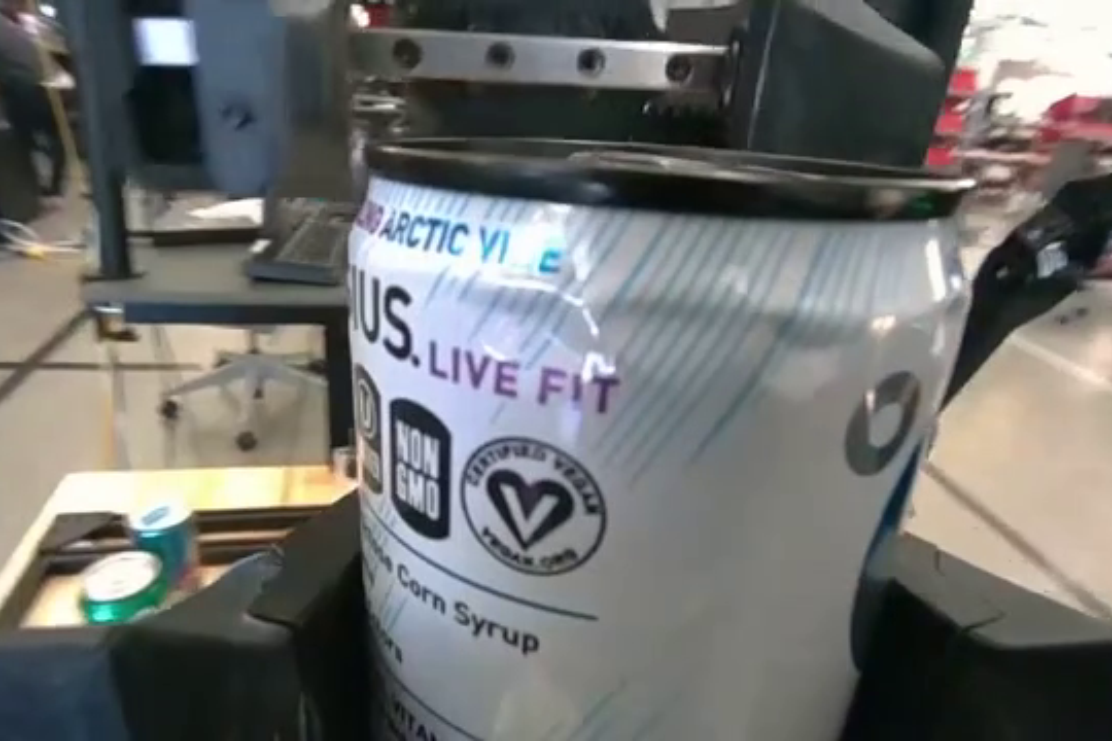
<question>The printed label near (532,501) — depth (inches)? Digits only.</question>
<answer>2.1</answer>
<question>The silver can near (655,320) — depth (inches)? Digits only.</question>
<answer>1.9</answer>
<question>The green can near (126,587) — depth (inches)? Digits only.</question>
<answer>20.3</answer>
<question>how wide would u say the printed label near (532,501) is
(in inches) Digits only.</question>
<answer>0.5</answer>
